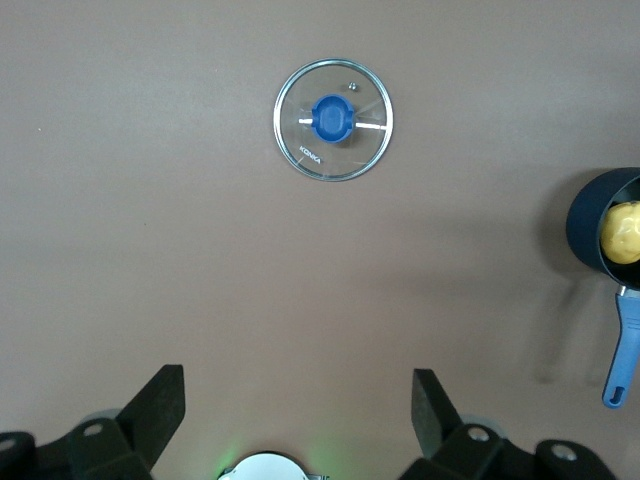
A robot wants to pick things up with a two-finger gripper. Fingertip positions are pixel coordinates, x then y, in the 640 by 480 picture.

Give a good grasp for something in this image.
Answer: [[305, 120], [358, 120]]

